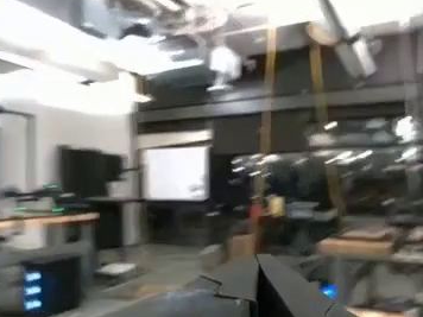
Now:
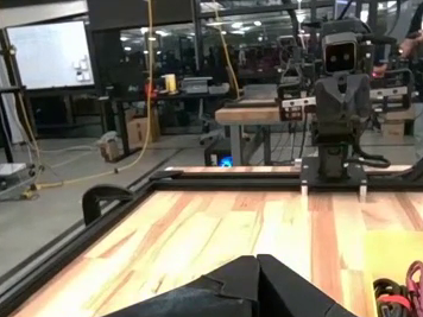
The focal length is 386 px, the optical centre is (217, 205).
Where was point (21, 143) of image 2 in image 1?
[135, 246]
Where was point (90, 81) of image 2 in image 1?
[203, 197]
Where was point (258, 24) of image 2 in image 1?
[364, 156]
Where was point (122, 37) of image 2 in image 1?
[234, 161]
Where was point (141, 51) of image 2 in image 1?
[251, 174]
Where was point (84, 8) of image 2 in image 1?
[209, 136]
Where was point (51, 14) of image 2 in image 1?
[180, 140]
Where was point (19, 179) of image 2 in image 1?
[127, 279]
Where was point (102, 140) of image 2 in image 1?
[205, 251]
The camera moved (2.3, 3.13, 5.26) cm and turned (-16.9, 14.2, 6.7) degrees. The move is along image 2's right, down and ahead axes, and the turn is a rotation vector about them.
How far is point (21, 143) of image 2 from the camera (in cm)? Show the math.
Same point in image 1: (135, 246)
Lens distortion: small
With the camera's turn undone = (135, 246) rotated by (16.9, -14.2, -6.7) degrees = (24, 146)
Disparity in x = 24 - 21 = 3 px, too small to triangulate
Estimated depth ≈ 488.1 cm
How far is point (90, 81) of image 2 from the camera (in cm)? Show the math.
Same point in image 1: (203, 197)
Lens distortion: small
With the camera's turn undone = (203, 197) rotated by (16.9, -14.2, -6.7) degrees = (92, 84)
Disparity in y = 84 - 81 = 3 px, too small to triangulate
Estimated depth ≈ 486.0 cm
